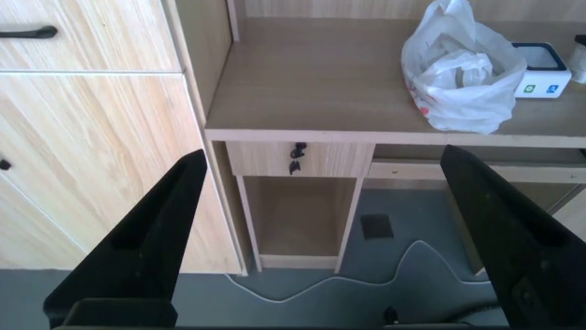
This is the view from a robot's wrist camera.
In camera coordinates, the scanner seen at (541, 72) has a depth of 55.6 cm.
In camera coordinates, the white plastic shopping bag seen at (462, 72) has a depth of 50.2 cm.
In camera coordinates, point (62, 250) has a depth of 82.2 cm.
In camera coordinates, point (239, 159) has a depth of 58.7 cm.
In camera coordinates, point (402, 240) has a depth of 104.8 cm.
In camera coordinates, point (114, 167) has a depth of 58.4 cm.
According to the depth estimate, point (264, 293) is 94.5 cm from the camera.
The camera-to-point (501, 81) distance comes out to 50.5 cm.
